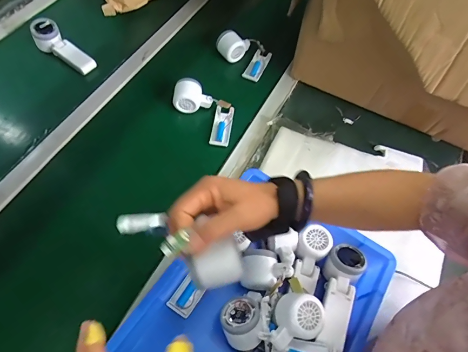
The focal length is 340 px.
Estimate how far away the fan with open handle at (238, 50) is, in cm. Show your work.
Endpoints: (222, 32), (263, 71)
True size ≈ 14.0 cm
Apparent size = sqrt((263 - 222)^2 + (71 - 32)^2) = 57 px
Distance = focal length * true size / apparent size = 340 * 14.0 / 57 = 83.5 cm
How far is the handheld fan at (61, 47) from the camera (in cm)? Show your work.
Endpoints: (32, 21), (87, 74)
True size ≈ 18.3 cm
Apparent size = sqrt((87 - 32)^2 + (74 - 21)^2) = 76 px
Distance = focal length * true size / apparent size = 340 * 18.3 / 76 = 81.9 cm
